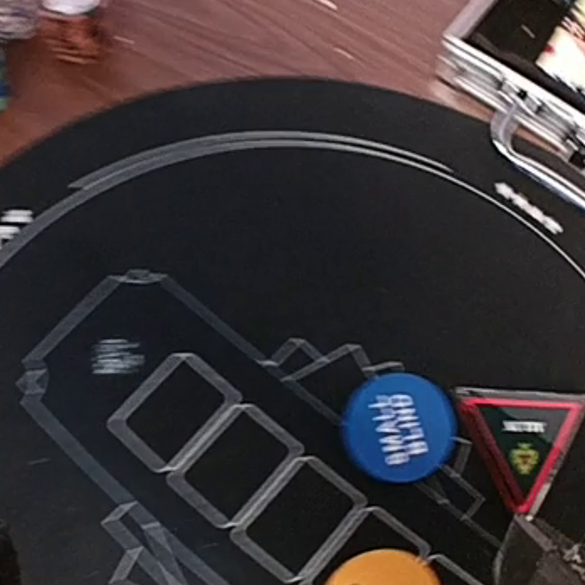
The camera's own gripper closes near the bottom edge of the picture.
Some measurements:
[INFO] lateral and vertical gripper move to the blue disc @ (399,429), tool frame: 6.0cm to the right / 7.4cm down
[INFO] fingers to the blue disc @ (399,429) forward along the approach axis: 12.4cm
